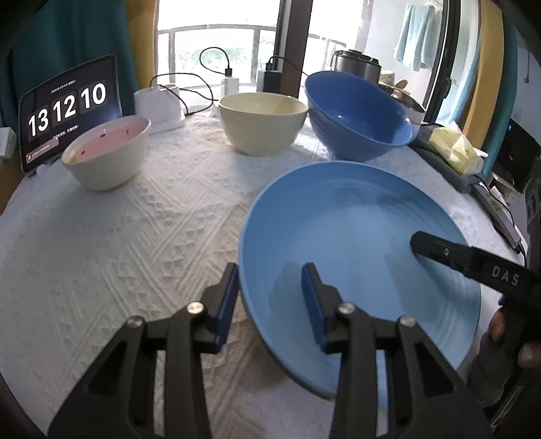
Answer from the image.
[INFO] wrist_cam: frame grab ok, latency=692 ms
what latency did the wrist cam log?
It logged a latency of 692 ms.
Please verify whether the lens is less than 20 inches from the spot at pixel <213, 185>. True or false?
True.
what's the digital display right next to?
the pink bowl
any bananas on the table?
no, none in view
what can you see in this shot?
Several bowls in blue, cream and pink, a digital clock, a metal canister, black cables, curtains and black gripper fingers.
